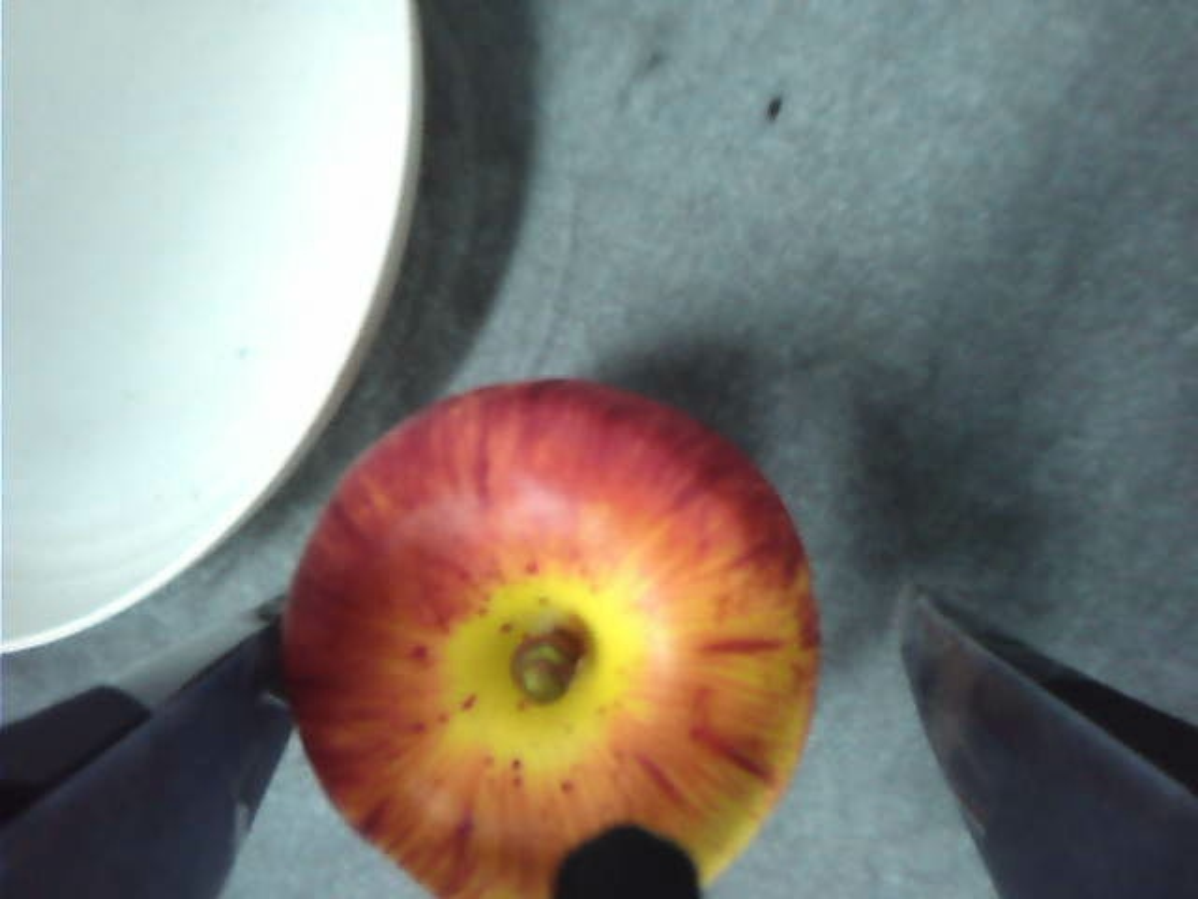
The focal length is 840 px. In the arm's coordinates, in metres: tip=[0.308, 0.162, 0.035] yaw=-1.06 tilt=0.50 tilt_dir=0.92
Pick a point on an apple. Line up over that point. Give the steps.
Apple: at (553, 639)
Where the gripper would land: (613, 609)
Offset right in the image ~ 0.000 m
Offset up in the image ~ 0.000 m
Image right, in the arm's axes = (cos(yaw), sin(yaw)) = (cos(-1.06), sin(-1.06)) = (0.489, -0.872)
Image up, in the arm's axes = (-sin(yaw), cos(yaw)) = (0.872, 0.489)
Move = offset right * image right + offset up * image up = 0.000 * (0.489, -0.872) + 0.000 * (0.872, 0.489) = (0.000, 0.000) m
New position = tip + move = (0.308, 0.162) + (0.000, 0.000) = (0.308, 0.162) m
Length of the move = sqrt(0.000**2 + 0.000**2) = 0.000 m
Lined up to begin with (within 0.02 m)? 0.000 < 0.02, so yes
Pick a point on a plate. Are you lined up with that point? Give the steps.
Plate: at (171, 281)
Where the gripper would land: (613, 609)
Offset right in the image ~ -0.100 m
Offset up in the image ~ 0.062 m
Image right, in the arm's axes = (cos(yaw), sin(yaw)) = (cos(-1.06), sin(-1.06)) = (0.489, -0.872)
Image up, in the arm's axes = (-sin(yaw), cos(yaw)) = (0.872, 0.489)
Move = offset right * image right + offset up * image up = -0.100 * (0.489, -0.872) + 0.062 * (0.872, 0.489) = (0.005, 0.118) m
New position = tip + move = (0.308, 0.162) + (0.005, 0.118) = (0.313, 0.280) m
Length of the move = sqrt(0.005**2 + 0.118**2) = 0.118 m
Lined up (within 0.02 m)? 0.118 >= 0.02, so no
